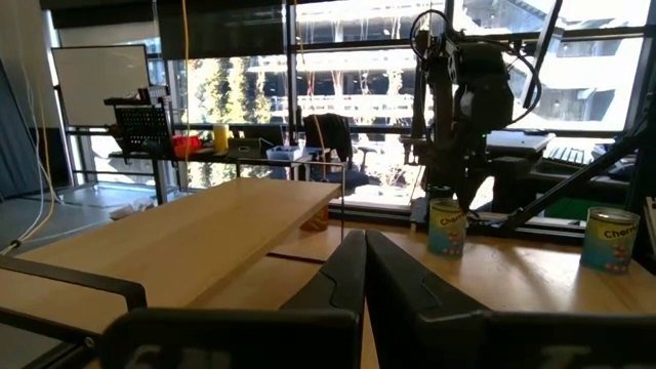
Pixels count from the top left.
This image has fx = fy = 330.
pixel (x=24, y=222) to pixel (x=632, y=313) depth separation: 2.3 m
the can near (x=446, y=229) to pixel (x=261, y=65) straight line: 3.0 m
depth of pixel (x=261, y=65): 3.1 m
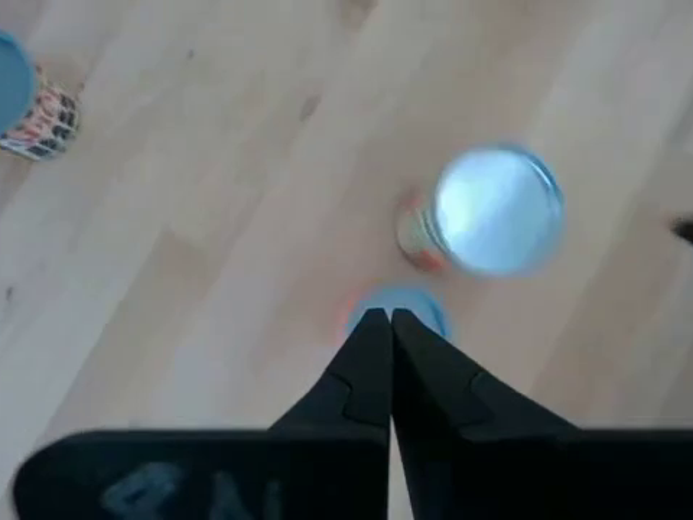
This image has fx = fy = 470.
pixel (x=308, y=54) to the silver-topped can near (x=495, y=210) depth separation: 0.1 m
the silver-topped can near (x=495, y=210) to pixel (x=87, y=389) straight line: 0.3 m
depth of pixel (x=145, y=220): 0.3 m
